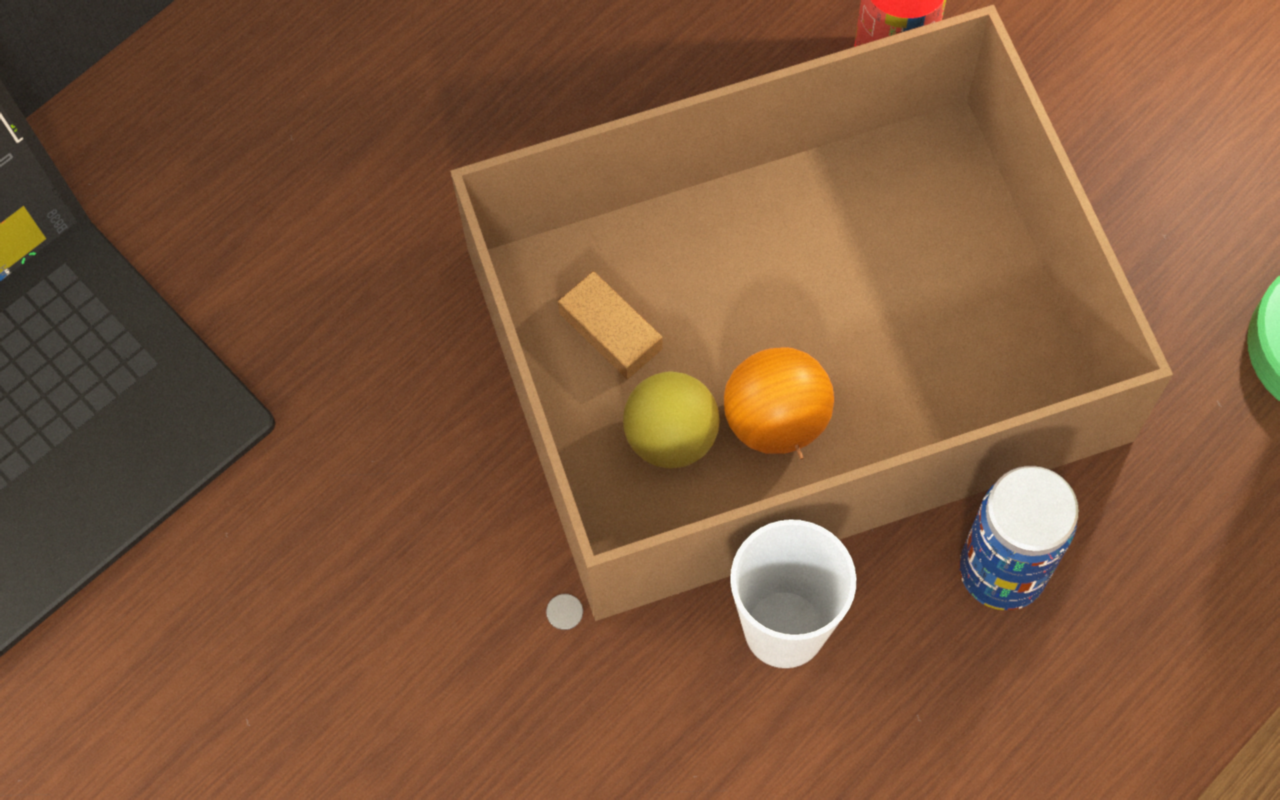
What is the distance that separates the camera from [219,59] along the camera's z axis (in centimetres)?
152.6

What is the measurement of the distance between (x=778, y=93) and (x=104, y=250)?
0.506m

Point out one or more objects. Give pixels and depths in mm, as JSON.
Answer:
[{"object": "coin", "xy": [564, 611], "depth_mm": 1350}, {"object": "jar", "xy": [1018, 537], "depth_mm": 1228}]

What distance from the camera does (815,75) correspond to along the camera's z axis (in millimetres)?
1384

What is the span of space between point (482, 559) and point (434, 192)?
11.47 inches

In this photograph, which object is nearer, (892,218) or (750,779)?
(750,779)

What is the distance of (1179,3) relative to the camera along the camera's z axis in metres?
1.528

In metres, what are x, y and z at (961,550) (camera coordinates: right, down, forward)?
(0.222, 0.104, 1.363)

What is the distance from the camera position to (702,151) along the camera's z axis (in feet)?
4.688

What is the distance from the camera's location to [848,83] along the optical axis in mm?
1410

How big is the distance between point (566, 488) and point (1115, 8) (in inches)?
24.06

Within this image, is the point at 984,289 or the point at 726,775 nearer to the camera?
the point at 726,775

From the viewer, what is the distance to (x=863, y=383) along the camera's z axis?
1409 mm

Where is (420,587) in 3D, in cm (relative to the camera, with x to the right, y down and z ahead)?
(-15.1, 12.9, 136.1)

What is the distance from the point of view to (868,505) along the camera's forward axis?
51.88 inches

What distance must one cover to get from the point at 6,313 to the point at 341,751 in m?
0.412

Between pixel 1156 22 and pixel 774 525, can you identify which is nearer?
pixel 774 525

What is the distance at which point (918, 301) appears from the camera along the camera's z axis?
1.433 meters
